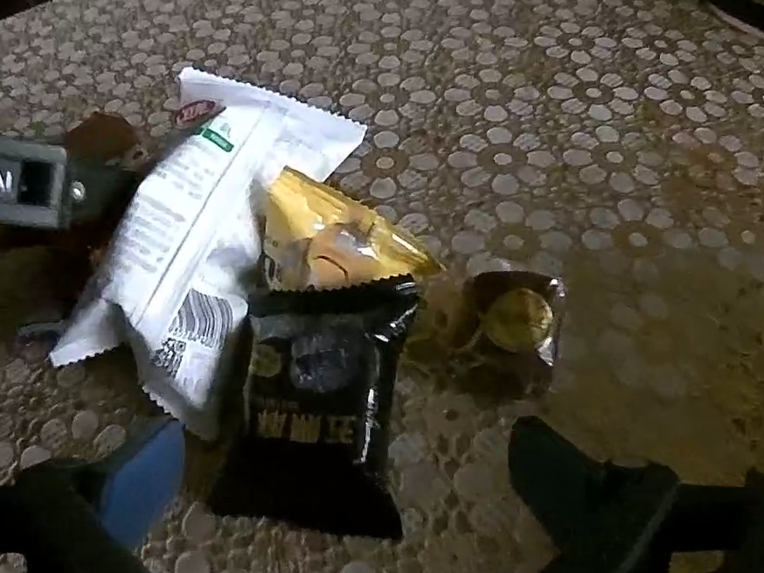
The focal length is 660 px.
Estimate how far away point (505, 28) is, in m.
0.325
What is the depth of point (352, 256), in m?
0.201
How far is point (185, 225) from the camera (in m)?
0.185
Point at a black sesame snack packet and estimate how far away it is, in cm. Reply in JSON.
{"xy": [307, 463], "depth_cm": 16.5}
